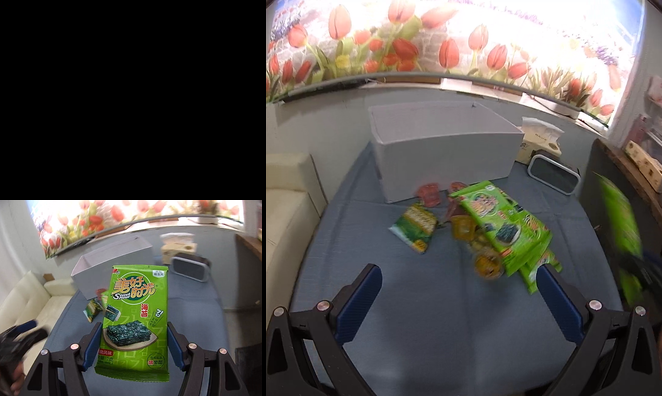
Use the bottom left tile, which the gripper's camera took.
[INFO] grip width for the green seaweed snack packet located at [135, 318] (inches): 2.6
